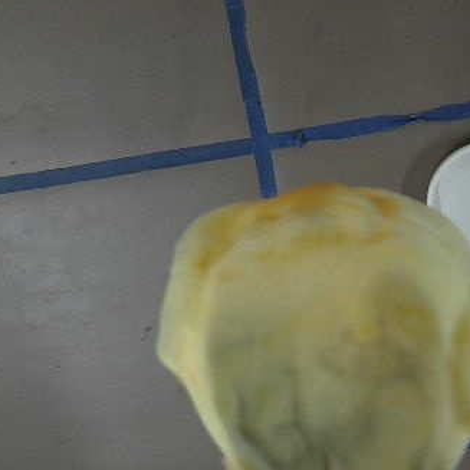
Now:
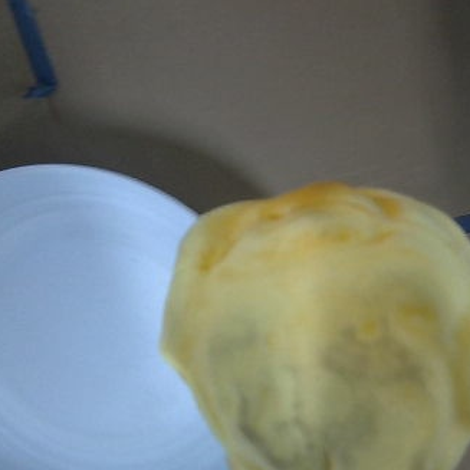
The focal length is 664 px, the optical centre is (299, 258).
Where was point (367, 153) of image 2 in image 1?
[70, 87]
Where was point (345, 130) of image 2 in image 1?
[49, 65]
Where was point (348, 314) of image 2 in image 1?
moved
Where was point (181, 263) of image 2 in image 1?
moved
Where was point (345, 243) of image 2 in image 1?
moved
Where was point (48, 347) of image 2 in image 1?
out of view
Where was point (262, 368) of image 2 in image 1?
moved
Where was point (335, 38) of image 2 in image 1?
out of view
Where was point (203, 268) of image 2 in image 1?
moved
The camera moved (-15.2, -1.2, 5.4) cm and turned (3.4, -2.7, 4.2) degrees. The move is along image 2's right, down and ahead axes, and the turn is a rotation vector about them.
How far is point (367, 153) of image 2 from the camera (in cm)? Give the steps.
In image 1: (70, 87)
Lens distortion: small
With the camera's turn undone = (70, 87) rotated by (-3.4, 2.7, -4.2) degrees = (97, 146)
Shift in x = 97 - 367 = -270 px
Pixels from centre = 97 - 299 = -202 px
Depth = (focal length · move right - pixels from centre · move ahead) / shift = (664 · (-15.2) - (-202) · 5.4) / (-270) = (-10092.8 - (-1090.8)) / (-270) = -9002 / (-270) = 33.3 cm
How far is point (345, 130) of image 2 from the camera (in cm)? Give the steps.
In image 1: (49, 65)
Lens distortion: small
With the camera's turn undone = (49, 65) rotated by (-3.4, 2.7, -4.2) degrees = (76, 127)
Shift in x = 76 - 345 = -269 px
Pixels from centre = 76 - 299 = -223 px
Depth = (focal length · move right - pixels from centre · move ahead) / shift = (664 · (-15.2) - (-223) · 5.4) / (-269) = (-10092.8 - (-1204.2)) / (-269) = -8888.6 / (-269) = 33.0 cm
